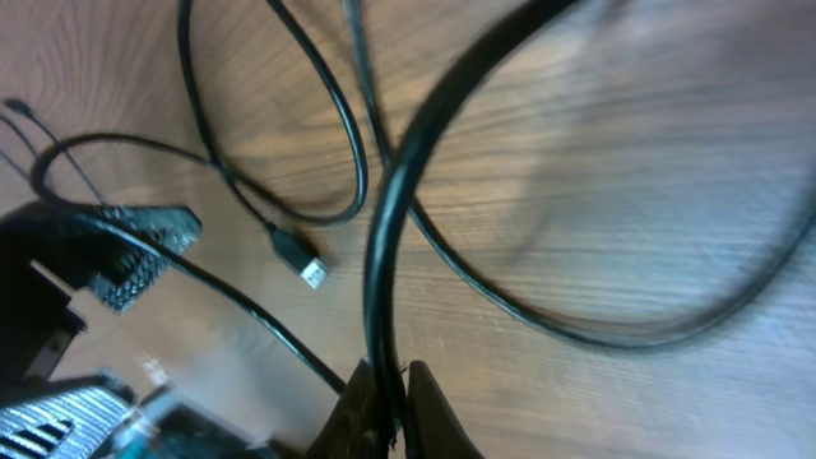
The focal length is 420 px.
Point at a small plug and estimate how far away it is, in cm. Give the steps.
Position in the image: (296, 250)
Opposite edges: (274, 230), (324, 279)
Span in pixels = sqrt((324 - 274)^2 + (279 - 230)^2) = 70 px
True span ≈ 4.4 cm
Distance = focal length * true span / span in pixels = 420 * 4.4 / 70 = 26.4 cm
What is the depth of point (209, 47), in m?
0.208
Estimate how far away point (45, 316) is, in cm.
19.6
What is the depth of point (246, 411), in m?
0.564
